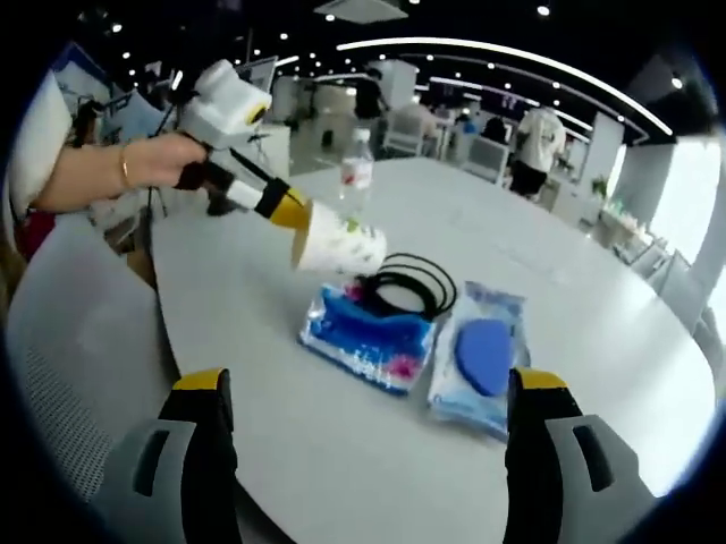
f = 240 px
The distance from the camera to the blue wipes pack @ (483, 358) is 23.4 cm.
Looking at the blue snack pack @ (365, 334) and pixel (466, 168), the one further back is pixel (466, 168).
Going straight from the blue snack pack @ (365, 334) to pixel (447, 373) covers 9.5 cm.
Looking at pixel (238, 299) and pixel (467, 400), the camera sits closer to pixel (467, 400).
